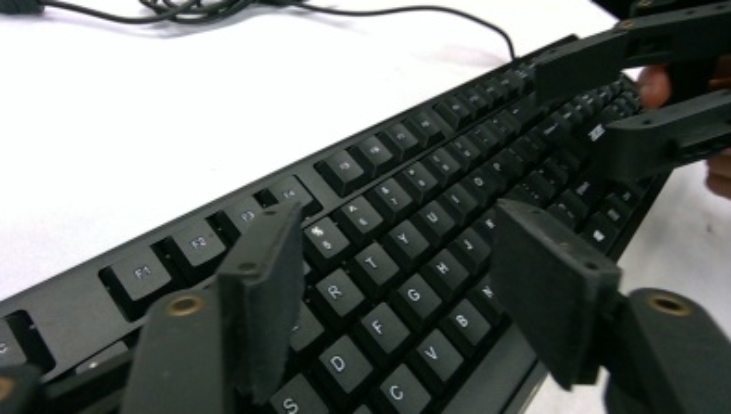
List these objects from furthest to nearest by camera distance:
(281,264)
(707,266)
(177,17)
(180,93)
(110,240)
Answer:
(707,266) → (177,17) → (180,93) → (110,240) → (281,264)

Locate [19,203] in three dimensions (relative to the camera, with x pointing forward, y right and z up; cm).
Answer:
(14.3, -12.4, 0.1)

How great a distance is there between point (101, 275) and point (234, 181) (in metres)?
0.067

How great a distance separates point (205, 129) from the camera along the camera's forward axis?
7.40 inches

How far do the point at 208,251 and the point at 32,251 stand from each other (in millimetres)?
62

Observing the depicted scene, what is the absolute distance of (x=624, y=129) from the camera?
0.137m

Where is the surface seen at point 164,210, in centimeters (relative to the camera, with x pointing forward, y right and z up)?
(15.9, -8.0, -0.1)

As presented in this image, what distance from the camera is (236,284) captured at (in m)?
0.068

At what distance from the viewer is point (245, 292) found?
0.221 feet

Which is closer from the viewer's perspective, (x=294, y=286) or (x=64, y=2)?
(x=294, y=286)

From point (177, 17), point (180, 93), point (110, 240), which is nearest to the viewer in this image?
point (110, 240)

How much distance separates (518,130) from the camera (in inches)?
9.17

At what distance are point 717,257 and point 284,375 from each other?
0.943ft

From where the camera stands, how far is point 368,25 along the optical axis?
11.22 inches

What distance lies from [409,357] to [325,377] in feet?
0.097

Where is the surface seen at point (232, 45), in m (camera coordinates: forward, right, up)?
(0.228, -0.076, 0.092)

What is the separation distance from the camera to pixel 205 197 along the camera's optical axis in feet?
0.551

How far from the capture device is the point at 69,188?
0.152m

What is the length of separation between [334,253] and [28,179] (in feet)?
0.386

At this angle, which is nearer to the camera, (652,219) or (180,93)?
(180,93)

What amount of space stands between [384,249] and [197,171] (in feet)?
0.288

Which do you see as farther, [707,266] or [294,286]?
[707,266]

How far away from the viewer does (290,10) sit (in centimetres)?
26.6
